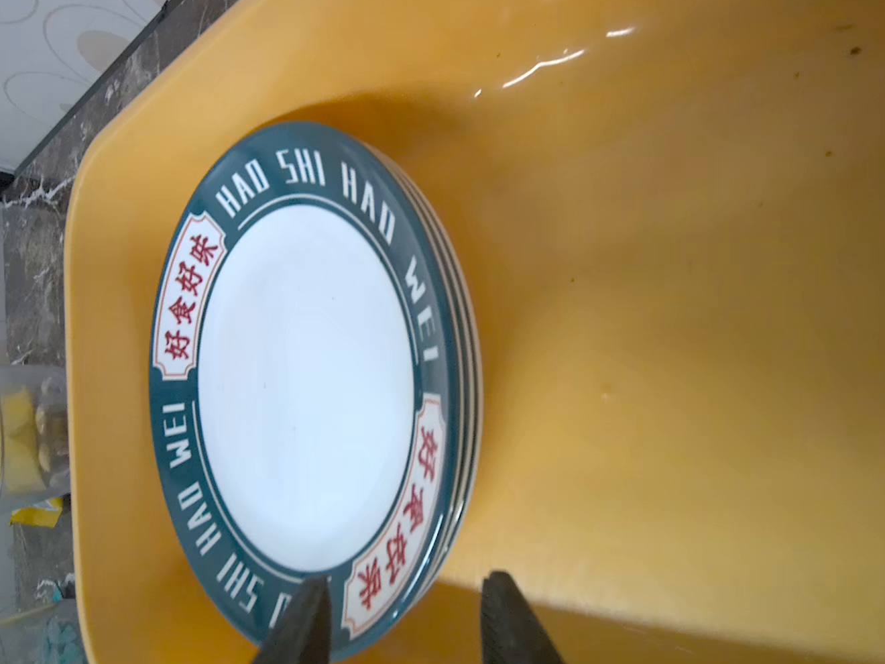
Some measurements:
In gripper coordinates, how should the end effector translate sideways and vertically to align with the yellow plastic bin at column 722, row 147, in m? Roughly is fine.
It's 0.09m to the right and 0.08m up.
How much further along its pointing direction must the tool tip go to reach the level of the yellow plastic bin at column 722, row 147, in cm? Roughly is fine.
Looks like 7cm.
